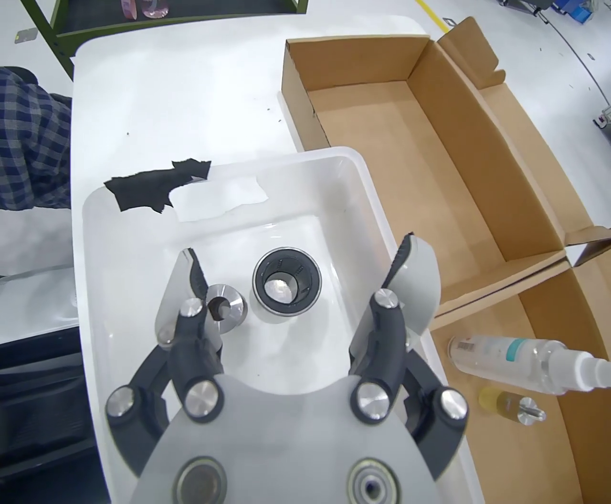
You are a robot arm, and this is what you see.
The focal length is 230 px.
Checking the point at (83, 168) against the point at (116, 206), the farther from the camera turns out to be the point at (83, 168).
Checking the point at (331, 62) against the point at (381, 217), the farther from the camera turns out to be the point at (331, 62).
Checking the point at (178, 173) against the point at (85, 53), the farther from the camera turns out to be the point at (85, 53).
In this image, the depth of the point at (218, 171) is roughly 15.8 cm.
